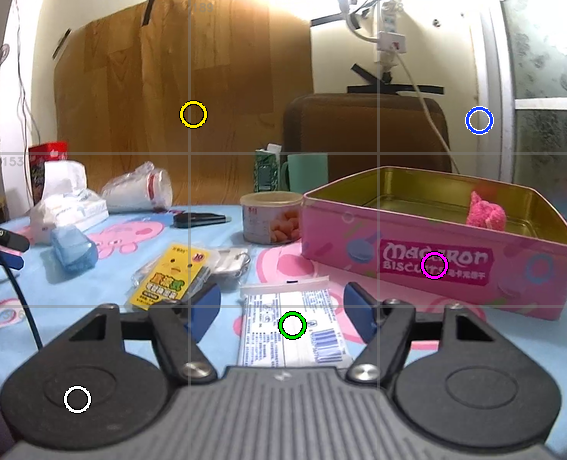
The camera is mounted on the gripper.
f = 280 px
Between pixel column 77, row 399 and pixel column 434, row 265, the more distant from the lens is pixel column 434, row 265.
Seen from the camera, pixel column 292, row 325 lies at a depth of 19.1 cm.
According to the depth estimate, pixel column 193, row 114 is 58.2 cm from the camera.
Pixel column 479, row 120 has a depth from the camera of 52.3 cm.
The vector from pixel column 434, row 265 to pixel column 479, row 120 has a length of 53.0 cm.
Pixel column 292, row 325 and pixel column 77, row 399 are 16.1 cm apart.
